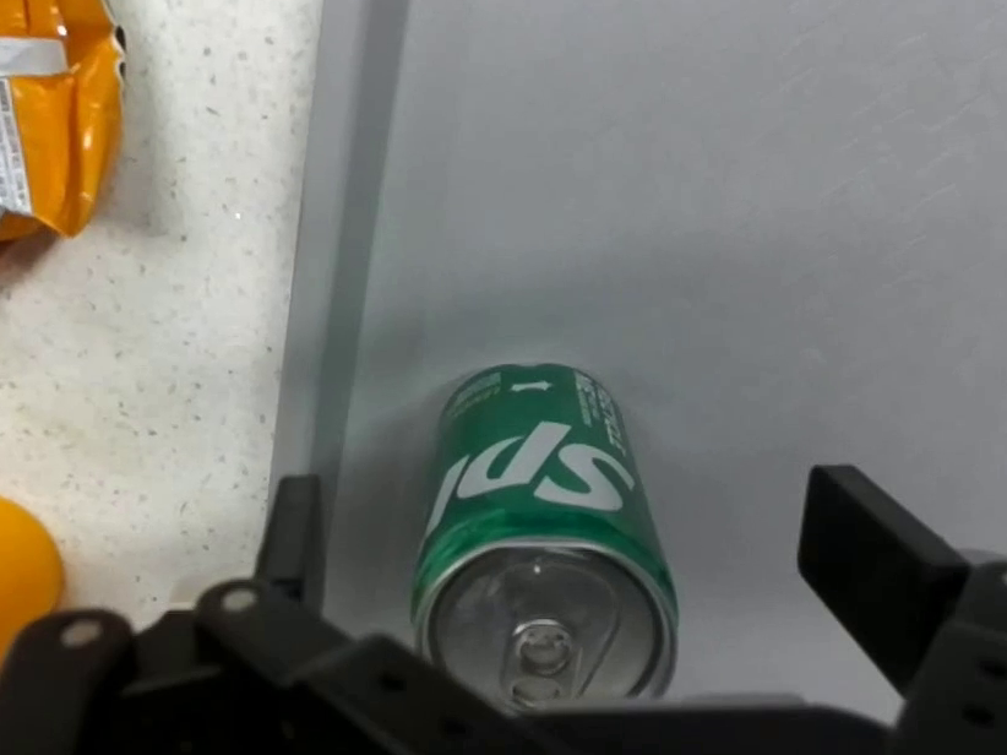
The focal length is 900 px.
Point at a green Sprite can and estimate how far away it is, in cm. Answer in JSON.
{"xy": [542, 603], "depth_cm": 18.2}
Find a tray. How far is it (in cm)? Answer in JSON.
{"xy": [776, 193], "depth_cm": 24.7}
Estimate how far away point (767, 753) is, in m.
0.090
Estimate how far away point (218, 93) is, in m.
0.256
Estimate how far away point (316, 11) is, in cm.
24.5
